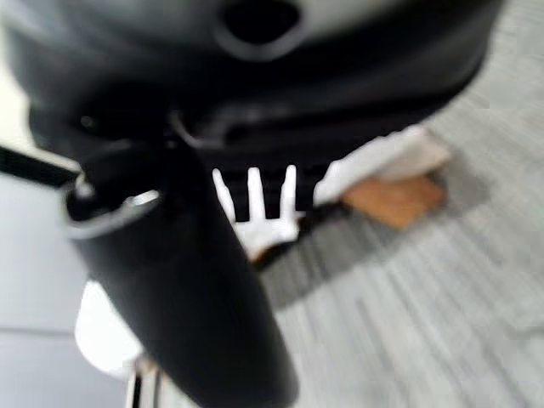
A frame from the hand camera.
> What is the distance between the surface at (x=511, y=222) and the surface at (x=138, y=242), measured point to point, in centimeters?
76.2
> From where this photo was taken, how far away is the surface at (x=275, y=212), in centimeters?
15.4
> From where this photo was taken, how far away is the surface at (x=131, y=299), in centimeters?
8.2
